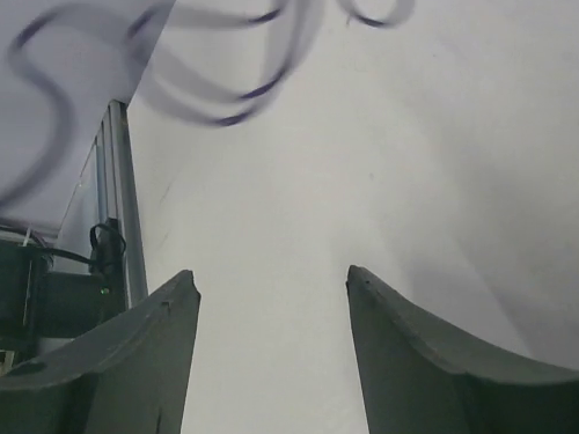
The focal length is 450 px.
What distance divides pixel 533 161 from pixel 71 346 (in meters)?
0.14

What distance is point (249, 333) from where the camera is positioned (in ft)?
0.82

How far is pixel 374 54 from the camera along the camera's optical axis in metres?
0.21

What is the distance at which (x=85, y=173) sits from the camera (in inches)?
26.52

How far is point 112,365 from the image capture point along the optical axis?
7.4 cm

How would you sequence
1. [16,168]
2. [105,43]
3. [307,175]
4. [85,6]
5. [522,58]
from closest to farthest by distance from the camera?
[522,58]
[307,175]
[85,6]
[105,43]
[16,168]

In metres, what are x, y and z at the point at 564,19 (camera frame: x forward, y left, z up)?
(0.144, -0.086, 0.062)

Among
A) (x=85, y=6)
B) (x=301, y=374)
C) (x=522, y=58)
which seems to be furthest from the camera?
(x=85, y=6)

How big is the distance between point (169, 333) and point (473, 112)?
128 mm

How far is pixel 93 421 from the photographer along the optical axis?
0.06 metres

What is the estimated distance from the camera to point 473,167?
0.522 ft

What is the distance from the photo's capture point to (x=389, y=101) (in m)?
0.20

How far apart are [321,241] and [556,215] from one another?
0.10 metres

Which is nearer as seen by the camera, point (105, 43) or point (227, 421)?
point (227, 421)

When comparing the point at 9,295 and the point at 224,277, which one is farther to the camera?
the point at 9,295

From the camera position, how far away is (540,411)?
46 mm

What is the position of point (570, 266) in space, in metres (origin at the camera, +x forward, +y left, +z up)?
(0.128, -0.079, -0.014)

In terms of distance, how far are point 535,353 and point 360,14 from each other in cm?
17.3

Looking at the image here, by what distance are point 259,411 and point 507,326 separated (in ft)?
0.45

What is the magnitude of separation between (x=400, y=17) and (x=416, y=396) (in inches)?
6.81

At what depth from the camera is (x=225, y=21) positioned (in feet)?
1.19

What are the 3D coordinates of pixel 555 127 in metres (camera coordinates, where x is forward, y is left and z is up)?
(0.139, -0.081, 0.027)

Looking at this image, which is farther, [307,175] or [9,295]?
[9,295]
